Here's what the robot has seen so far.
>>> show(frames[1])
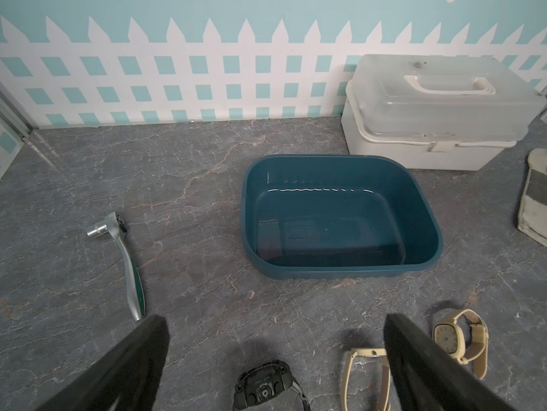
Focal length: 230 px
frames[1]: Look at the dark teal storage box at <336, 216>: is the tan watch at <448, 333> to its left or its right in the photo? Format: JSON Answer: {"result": "right"}
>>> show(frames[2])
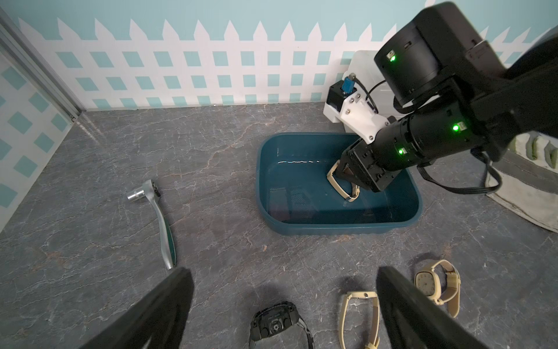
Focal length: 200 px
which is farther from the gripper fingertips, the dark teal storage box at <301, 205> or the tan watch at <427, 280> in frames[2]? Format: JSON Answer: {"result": "tan watch"}
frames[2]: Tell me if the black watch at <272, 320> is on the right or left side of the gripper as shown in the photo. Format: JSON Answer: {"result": "left"}
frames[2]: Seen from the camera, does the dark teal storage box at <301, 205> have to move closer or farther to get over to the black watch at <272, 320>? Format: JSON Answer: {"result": "closer"}
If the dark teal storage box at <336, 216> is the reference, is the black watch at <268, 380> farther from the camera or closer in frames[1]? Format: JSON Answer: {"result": "closer"}
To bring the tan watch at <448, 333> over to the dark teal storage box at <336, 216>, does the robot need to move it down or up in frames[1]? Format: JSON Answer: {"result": "up"}
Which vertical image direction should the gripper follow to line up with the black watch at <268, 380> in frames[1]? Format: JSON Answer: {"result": "down"}
